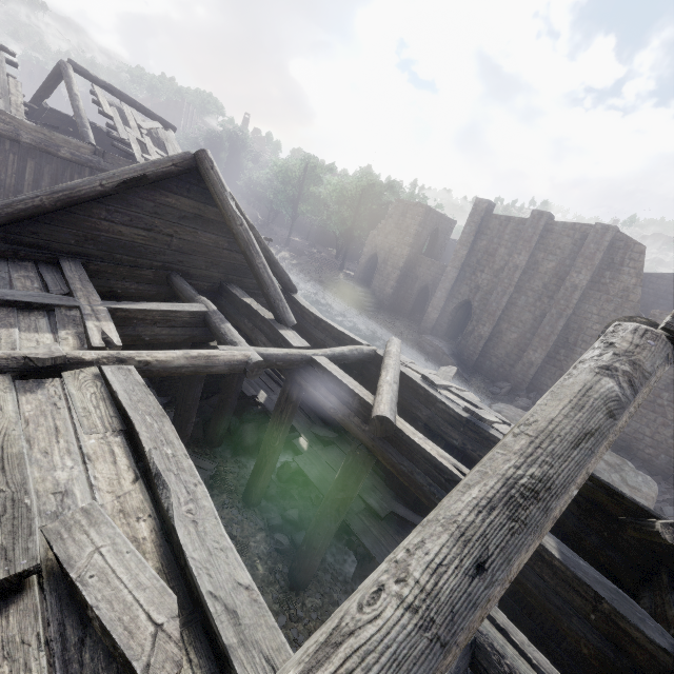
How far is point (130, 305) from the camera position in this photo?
21.4ft

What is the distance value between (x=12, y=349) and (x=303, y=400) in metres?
8.09

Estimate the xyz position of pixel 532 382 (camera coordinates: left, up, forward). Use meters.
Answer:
(-14.48, -3.40, 24.98)

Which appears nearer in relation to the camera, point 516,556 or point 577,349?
point 516,556

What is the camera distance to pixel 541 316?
81.1 ft

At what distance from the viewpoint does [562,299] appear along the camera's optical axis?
23.5m

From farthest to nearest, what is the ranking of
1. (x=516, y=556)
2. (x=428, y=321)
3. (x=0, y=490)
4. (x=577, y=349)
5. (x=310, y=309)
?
1. (x=428, y=321)
2. (x=577, y=349)
3. (x=310, y=309)
4. (x=0, y=490)
5. (x=516, y=556)

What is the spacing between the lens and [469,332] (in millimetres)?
28797

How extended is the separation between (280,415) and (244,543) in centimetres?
318

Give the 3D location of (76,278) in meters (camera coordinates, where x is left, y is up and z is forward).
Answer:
(5.21, 1.17, 6.74)

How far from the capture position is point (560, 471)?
1813 millimetres

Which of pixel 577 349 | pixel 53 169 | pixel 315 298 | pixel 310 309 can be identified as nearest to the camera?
pixel 310 309

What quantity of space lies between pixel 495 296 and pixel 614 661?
84.8 ft

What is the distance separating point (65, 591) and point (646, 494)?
2141 cm

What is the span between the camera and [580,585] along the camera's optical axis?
416cm

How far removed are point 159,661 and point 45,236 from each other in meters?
8.41

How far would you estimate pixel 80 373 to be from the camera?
4.31 meters

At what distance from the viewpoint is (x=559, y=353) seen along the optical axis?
2377 centimetres

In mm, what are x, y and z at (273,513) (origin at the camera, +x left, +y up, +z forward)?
(1811, -5014, 9578)

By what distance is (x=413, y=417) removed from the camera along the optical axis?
8.76 m

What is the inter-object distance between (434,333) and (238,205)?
82.4 feet

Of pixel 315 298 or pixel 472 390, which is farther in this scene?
pixel 315 298
